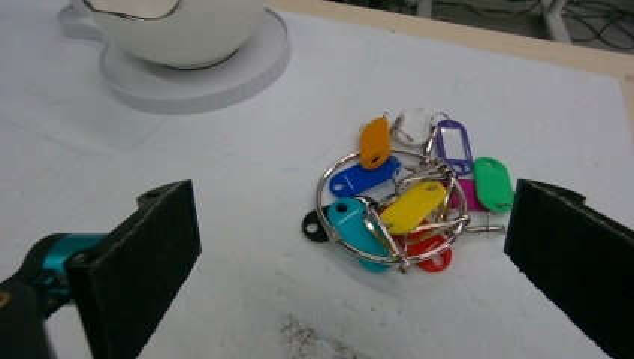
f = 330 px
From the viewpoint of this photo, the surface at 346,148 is 23 centimeters away.
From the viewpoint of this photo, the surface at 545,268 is 8 centimeters away.
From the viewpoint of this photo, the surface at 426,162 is 21 centimeters away.
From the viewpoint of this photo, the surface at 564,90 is 26 centimeters away.
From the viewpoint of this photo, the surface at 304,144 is 23 centimeters away.
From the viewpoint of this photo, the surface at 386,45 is 31 centimeters away.
